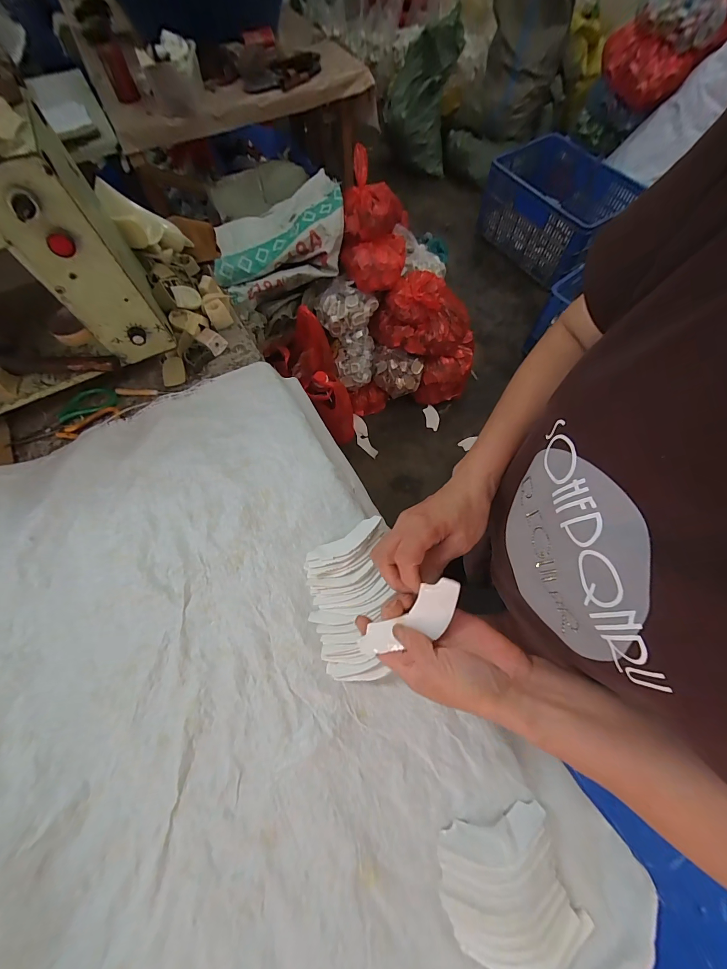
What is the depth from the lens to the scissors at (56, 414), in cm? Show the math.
Edge pixels: (11, 438), (119, 396)
Physical size across the line of sight ≈ 20.8 cm
Size in pixels = √((119 − 11)² + (438 − 396)²) = 116 px
Focal length ≈ 350 px
Depth = focal length × physical size / size in pixels = 350 × 20.8 / 116 = 62.8 cm
